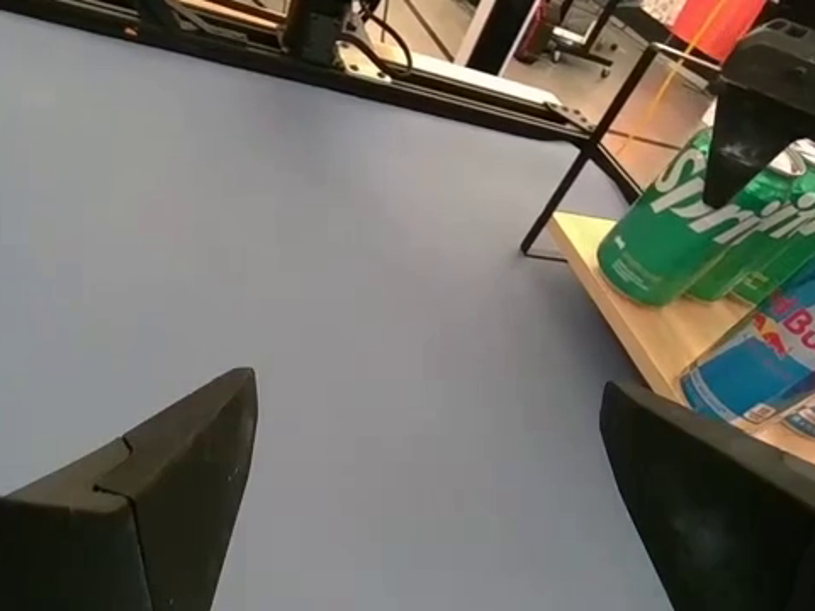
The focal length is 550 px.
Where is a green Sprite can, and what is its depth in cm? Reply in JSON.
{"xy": [674, 235], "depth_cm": 34.6}
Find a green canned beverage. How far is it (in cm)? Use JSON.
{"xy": [768, 189], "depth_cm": 31.9}
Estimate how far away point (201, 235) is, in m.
0.343
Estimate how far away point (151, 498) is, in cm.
6.4
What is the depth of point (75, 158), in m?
0.352
